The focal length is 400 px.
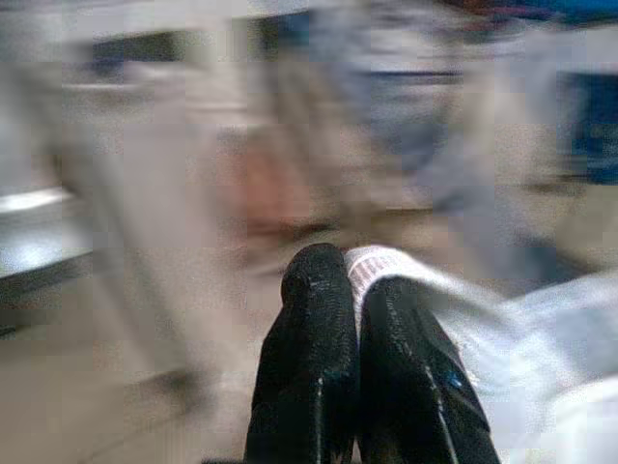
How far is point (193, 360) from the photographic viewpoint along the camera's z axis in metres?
0.797

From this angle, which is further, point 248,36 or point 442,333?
point 248,36

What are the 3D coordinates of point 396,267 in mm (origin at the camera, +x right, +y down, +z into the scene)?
(18, 8, 85)

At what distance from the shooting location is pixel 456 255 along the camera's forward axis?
2.917ft

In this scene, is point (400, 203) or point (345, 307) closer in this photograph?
point (345, 307)

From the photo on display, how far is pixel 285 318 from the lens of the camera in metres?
0.069

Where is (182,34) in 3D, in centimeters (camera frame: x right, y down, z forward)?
(-28.8, -42.6, 84.4)

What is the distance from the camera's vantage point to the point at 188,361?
0.802m

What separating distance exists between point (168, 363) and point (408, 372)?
0.870 meters

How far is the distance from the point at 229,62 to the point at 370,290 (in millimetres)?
950

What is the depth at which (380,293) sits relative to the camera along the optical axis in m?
0.073

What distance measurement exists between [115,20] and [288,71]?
0.405 meters

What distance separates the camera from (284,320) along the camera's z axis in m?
0.069

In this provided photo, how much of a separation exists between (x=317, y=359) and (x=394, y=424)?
15 millimetres

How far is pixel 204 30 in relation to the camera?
855 millimetres

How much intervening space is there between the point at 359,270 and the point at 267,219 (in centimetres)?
65.6

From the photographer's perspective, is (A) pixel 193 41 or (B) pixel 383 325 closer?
(B) pixel 383 325

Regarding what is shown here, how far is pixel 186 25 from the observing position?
2.750 feet

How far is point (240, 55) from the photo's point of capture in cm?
91.3

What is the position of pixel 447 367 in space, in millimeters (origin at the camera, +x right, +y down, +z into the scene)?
(21, 21, 60)

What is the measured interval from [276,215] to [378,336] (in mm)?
683
